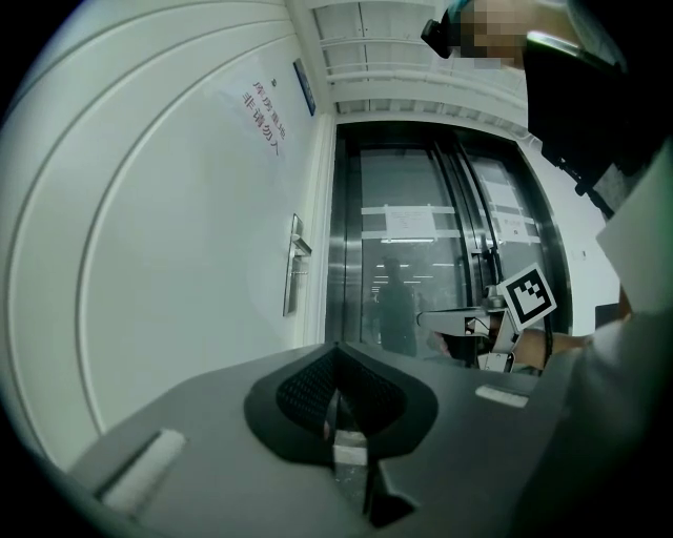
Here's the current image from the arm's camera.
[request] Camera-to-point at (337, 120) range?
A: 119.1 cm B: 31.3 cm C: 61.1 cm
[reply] A: 119.1 cm
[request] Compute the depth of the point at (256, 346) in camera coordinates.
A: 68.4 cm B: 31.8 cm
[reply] B: 31.8 cm
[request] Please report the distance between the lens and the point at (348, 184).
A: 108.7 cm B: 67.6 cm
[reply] A: 108.7 cm
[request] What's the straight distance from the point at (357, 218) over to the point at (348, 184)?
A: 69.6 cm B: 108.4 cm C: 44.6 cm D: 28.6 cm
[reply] D: 28.6 cm
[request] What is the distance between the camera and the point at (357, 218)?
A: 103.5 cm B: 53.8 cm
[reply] A: 103.5 cm
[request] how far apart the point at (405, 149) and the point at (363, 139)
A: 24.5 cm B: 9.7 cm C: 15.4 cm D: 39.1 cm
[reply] D: 39.1 cm
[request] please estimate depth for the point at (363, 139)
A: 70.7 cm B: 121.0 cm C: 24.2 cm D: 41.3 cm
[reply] B: 121.0 cm
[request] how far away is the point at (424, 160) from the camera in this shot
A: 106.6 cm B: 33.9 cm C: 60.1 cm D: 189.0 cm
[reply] A: 106.6 cm
